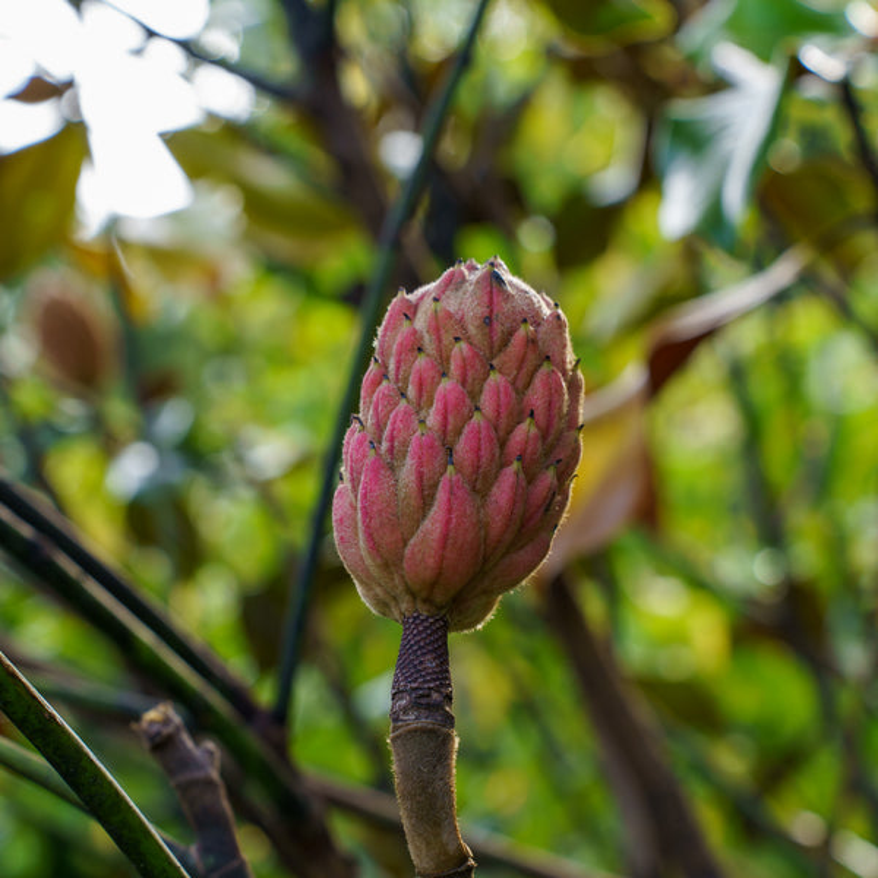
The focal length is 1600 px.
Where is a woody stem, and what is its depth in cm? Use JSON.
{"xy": [426, 751], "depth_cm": 33.5}
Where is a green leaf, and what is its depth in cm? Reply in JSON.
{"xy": [717, 148], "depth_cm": 55.3}
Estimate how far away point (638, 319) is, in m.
0.722
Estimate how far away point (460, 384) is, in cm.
35.2
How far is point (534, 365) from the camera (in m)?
0.356
